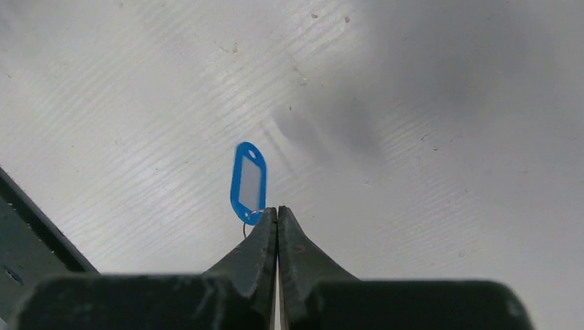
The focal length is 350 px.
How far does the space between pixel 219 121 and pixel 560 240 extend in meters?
0.214

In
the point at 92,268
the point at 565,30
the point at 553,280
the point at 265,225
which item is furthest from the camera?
the point at 92,268

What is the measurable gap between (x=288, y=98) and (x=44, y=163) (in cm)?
19.5

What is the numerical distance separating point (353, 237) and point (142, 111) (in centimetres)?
16.0

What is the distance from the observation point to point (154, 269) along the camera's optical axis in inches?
10.71

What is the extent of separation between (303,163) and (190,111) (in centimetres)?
7.8

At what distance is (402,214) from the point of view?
0.215 m

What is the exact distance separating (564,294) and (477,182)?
95mm

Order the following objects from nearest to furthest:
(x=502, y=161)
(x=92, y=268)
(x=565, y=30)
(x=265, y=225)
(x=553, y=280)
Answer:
1. (x=265, y=225)
2. (x=565, y=30)
3. (x=502, y=161)
4. (x=553, y=280)
5. (x=92, y=268)

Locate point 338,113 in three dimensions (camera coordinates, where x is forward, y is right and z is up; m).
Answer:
(0.199, 0.027, 0.029)

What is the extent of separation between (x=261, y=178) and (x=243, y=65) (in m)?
0.069

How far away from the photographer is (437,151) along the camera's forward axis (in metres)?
0.197

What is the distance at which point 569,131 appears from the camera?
0.181 meters

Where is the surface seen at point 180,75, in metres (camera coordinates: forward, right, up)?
(0.208, -0.068, 0.054)

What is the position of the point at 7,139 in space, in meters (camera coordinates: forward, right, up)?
(0.251, -0.214, 0.019)

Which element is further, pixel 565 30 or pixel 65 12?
pixel 65 12

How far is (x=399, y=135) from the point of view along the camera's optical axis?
19.7 cm

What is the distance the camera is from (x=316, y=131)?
20.6 centimetres

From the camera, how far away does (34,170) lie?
256mm

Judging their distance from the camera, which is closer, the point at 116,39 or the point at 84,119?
the point at 116,39

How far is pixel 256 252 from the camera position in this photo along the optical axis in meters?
0.093

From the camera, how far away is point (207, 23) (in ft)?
0.636

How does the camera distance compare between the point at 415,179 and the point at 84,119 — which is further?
the point at 84,119
